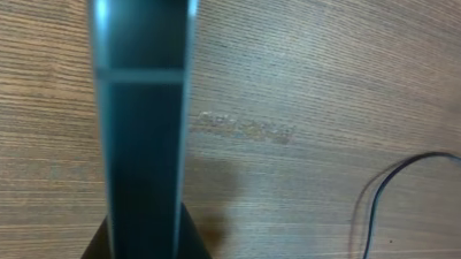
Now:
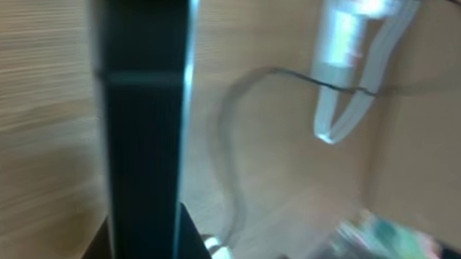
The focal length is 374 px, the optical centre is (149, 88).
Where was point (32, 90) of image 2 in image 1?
[216, 99]
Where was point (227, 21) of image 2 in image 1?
[418, 87]
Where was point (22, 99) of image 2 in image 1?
[204, 104]
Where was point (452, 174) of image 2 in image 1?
out of view
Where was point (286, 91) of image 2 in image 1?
[454, 184]
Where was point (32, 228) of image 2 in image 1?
hidden
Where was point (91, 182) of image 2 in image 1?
[230, 204]
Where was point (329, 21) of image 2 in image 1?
out of view
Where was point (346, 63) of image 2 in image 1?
out of view
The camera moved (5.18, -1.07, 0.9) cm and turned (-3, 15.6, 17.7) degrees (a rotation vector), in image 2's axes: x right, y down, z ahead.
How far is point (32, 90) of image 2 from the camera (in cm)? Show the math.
Match in image 1: (216, 99)
Lens distortion: small
Without the rotation = (216, 99) rotated by (3, -15.6, -17.7) degrees = (112, 75)
Shift in x = 112 − 32 = 80 px
Pixels from centre = 112 − 149 = -37 px
Depth = (focal length × move right − pixels from centre × move ahead) ÷ shift = (374 × 5.18 − (-37) × 0.9) ÷ 80 = (1937.32 − (-33.3)) ÷ 80 = 1970.62 ÷ 80 = 24.6 cm
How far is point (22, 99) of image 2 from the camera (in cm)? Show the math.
Match in image 1: (204, 104)
Lens distortion: small
Without the rotation = (204, 104) rotated by (3, -15.6, -17.7) degrees = (102, 83)
Shift in x = 102 − 22 = 80 px
Pixels from centre = 102 − 149 = -47 px
Depth = (focal length × move right − pixels from centre × move ahead) ÷ shift = (374 × 5.18 − (-47) × 0.9) ÷ 80 = (1937.32 − (-42.3)) ÷ 80 = 1979.62 ÷ 80 = 24.7 cm
